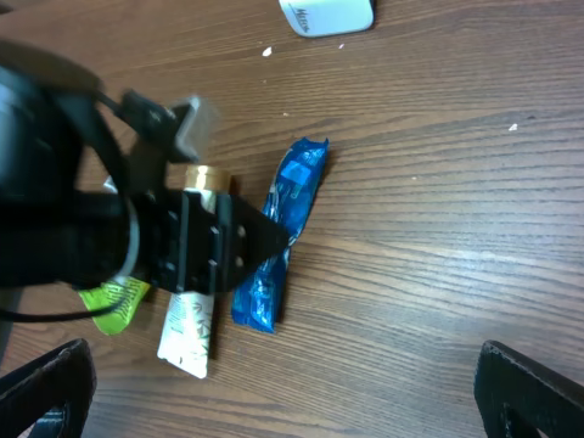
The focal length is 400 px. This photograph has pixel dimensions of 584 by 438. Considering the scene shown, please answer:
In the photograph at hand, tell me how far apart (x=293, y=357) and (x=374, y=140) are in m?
0.219

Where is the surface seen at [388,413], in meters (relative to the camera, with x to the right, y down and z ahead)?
(0.080, 0.162, 0.329)

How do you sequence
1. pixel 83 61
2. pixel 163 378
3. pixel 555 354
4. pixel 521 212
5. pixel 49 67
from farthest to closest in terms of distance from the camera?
pixel 83 61
pixel 163 378
pixel 521 212
pixel 555 354
pixel 49 67

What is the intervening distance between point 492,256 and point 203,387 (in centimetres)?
30.6

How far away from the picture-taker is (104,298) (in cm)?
43.8

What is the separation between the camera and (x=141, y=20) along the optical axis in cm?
56.7

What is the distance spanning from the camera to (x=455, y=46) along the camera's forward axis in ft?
1.181

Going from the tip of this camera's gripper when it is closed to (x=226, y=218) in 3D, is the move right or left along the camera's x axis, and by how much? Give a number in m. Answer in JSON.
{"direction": "left", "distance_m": 0.040}

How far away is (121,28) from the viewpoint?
586mm

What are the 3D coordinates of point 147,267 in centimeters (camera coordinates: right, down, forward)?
(-9.3, 3.1, 25.1)

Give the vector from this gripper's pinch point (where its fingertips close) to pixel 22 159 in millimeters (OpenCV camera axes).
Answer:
(-116, -60, 74)

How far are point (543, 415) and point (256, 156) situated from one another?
386mm

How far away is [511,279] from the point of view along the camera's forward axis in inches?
12.13

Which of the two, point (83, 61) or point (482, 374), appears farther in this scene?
point (83, 61)

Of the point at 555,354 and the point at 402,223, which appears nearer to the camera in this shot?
the point at 555,354

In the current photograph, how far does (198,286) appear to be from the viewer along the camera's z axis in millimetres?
254

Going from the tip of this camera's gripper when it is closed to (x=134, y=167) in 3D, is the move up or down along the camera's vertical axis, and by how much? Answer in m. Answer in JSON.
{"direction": "up", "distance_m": 0.070}

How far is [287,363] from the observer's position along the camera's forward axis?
37.5 centimetres

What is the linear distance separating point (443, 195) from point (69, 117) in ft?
0.936

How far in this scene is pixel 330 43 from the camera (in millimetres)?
418

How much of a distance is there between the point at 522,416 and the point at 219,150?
16.47 inches

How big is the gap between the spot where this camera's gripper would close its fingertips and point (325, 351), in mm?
282

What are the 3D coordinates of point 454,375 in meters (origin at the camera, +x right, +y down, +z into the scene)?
(0.128, 0.124, 0.313)

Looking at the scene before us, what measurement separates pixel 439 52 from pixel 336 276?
0.228 metres

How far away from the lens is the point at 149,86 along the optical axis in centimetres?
53.2

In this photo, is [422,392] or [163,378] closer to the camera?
[422,392]

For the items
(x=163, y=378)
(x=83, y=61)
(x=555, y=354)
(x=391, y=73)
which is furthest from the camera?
(x=83, y=61)
